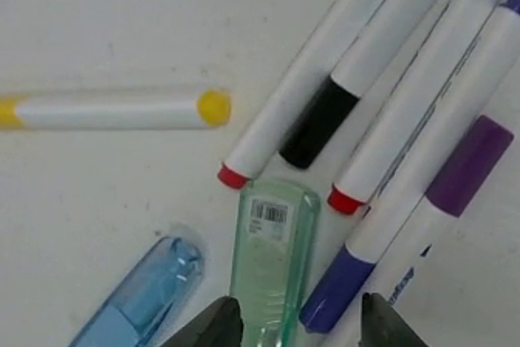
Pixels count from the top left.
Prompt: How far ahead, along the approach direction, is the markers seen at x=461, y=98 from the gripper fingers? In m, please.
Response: 0.065 m

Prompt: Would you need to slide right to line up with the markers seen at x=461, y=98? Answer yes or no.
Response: Yes

